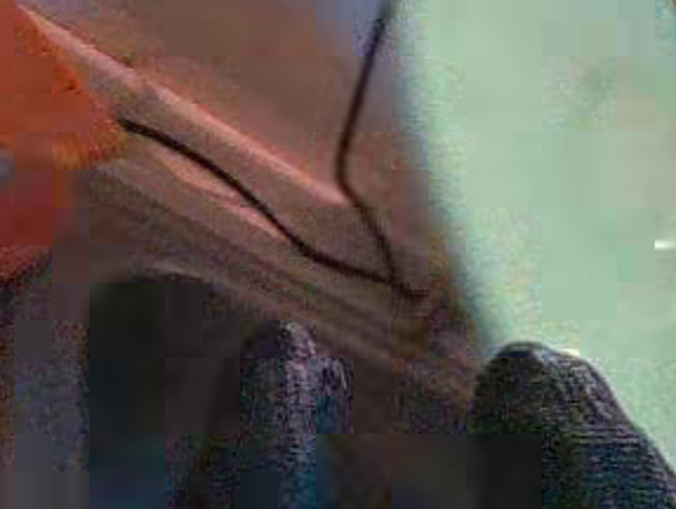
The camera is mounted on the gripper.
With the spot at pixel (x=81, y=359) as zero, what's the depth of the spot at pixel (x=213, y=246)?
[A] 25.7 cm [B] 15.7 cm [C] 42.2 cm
[B] 15.7 cm
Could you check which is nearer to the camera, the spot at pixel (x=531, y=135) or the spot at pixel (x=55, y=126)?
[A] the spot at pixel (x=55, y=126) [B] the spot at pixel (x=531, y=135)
[B] the spot at pixel (x=531, y=135)
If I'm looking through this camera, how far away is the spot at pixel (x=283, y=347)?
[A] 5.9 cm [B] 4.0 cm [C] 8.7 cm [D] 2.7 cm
[C] 8.7 cm
